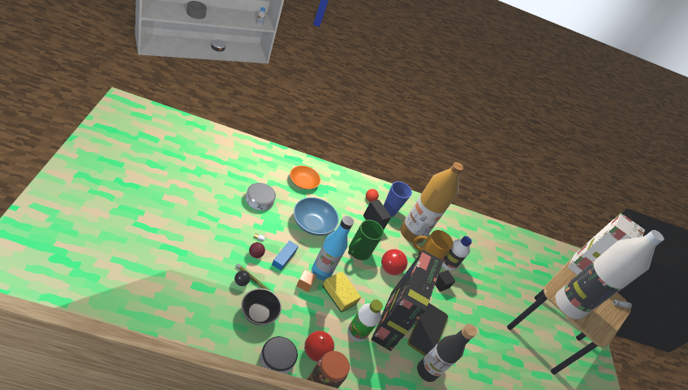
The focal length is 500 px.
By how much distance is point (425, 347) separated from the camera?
134.0 cm

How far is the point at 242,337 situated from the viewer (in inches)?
47.49

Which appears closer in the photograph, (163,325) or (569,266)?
(163,325)

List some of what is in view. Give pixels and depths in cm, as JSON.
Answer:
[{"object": "mug", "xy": [363, 243], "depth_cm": 142.1}, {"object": "can", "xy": [278, 354], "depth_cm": 116.9}, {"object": "bottle", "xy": [608, 275], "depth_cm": 118.5}, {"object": "box", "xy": [407, 301], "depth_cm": 116.2}]

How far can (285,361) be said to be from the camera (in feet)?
3.82

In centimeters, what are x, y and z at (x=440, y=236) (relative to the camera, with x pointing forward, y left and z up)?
(154.8, -29.9, -12.9)

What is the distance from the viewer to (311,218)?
1.51 metres

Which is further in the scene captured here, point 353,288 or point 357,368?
point 353,288

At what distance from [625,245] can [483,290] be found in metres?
0.48

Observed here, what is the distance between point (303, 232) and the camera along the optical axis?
1475 mm

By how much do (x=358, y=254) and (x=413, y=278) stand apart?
0.28 metres

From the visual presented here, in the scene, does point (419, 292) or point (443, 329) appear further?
point (443, 329)

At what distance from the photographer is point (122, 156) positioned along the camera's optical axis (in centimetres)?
144.9

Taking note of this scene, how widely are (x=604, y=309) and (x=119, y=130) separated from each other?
147.7 cm

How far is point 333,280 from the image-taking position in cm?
135.1

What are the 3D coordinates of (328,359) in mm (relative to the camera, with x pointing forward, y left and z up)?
(1078, 32, -352)

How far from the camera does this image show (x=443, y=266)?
1.56 m

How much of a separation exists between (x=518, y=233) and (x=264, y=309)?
97.4cm
